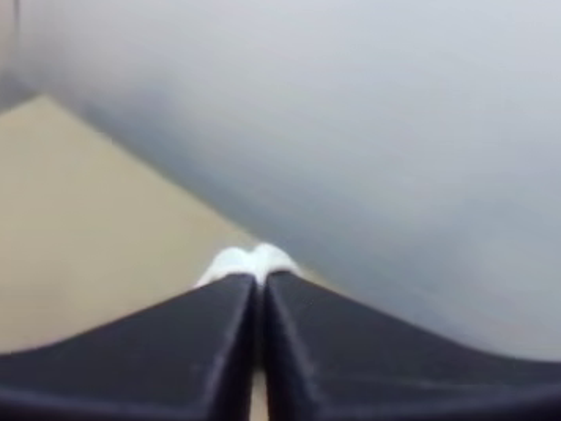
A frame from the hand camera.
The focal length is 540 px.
Q1. What's the distance between the point at (x=259, y=185) and the point at (x=103, y=226) (meters)? Use a full sentence.
A1. Between the point at (x=259, y=185) and the point at (x=103, y=226), the distance is 0.261 m.

Q2. What distance is the point at (x=445, y=331) from the camera at (meters)? Use a full sentence.
A2. The distance between the lens and the point at (x=445, y=331) is 0.737 m.

Q3. Report the depth value at the point at (x=161, y=101). Give it in meters. Use a full sentence.
A3. From where the picture was taken, the point at (x=161, y=101) is about 0.886 m away.

Q4. How far from the camera would you say the point at (x=490, y=287) is (meters)? Use a full sentence.
A4. Seen from the camera, the point at (x=490, y=287) lies at a depth of 0.656 m.

